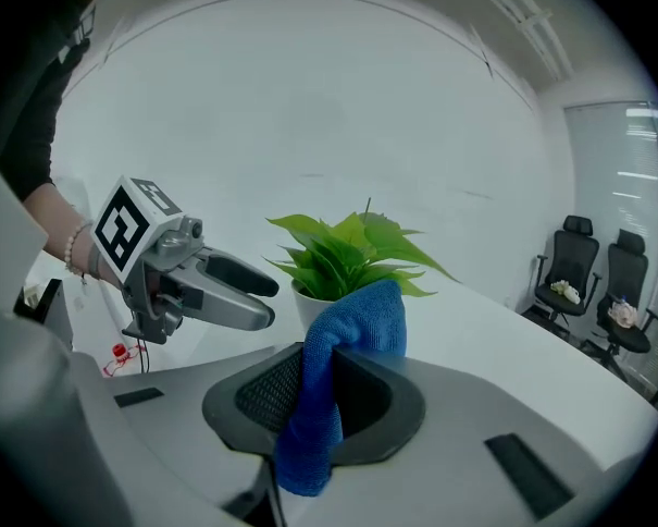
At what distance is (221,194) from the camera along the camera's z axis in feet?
1.425

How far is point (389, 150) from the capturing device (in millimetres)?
480

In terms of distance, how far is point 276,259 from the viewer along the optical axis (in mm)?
529

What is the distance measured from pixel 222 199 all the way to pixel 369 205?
47.3cm

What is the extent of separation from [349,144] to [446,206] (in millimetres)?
454

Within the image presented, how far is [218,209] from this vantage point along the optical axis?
0.446m

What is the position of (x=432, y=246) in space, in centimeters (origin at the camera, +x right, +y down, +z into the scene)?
(42.2, -6.7, 61.0)

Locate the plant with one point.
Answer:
[350,254]

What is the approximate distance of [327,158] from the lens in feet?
1.509

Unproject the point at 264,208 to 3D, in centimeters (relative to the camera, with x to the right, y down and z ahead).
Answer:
(-19.8, -17.0, 47.3)

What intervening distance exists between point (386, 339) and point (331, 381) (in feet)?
0.138

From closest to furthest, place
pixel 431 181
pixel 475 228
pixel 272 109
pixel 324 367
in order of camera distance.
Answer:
pixel 324 367 → pixel 272 109 → pixel 431 181 → pixel 475 228

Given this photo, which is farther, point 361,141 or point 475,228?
point 475,228

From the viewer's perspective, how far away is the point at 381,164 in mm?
491

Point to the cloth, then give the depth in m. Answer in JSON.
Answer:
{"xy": [317, 379], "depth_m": 0.085}

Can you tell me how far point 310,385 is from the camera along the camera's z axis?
0.086 m

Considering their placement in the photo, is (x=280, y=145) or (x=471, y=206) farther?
(x=471, y=206)

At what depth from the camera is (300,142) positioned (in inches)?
16.96

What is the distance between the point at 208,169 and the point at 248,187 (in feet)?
0.505
